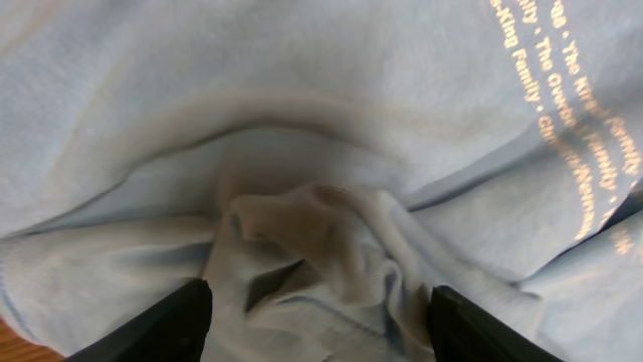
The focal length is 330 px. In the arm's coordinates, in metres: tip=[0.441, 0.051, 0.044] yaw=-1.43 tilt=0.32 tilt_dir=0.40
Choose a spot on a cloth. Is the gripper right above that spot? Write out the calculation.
Cloth: pixel (449, 109)
Where the gripper would land: (329, 242)
Gap right in the picture ≈ 0.047 m
Gap up in the picture ≈ 0.057 m
Picture right, in the arm's axes = (cos(yaw), sin(yaw)) = (cos(-1.43), sin(-1.43)) = (0.140, -0.990)
Picture up, in the arm's axes = (-sin(yaw), cos(yaw)) = (0.990, 0.140)
Move = gap right × picture right + gap up × picture up = 0.047 × (0.140, -0.990) + 0.057 × (0.990, 0.140) = (0.063, -0.039) m
New position = tip + move = (0.441, 0.051) + (0.063, -0.039) = (0.504, 0.012) m
Length of the move = √(0.063² + (-0.039)²) = 0.074 m
Lined up (within 0.02 m)? 0.074 ≥ 0.02, so no
